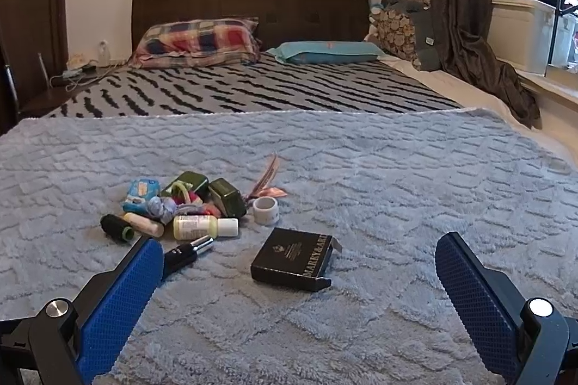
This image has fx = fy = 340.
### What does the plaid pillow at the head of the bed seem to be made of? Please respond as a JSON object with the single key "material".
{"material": "fabric"}

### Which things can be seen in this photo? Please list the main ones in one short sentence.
The photo shows a bed with a fluffy blanket, pillows, a dark printed box, a pile of small items including a bottle, and two blue gripper fingers.

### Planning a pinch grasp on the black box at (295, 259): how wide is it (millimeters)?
75

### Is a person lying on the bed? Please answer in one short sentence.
No, nobody is lying on the bed.

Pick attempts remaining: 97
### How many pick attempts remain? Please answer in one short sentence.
There are 97 pick attempts remaining.

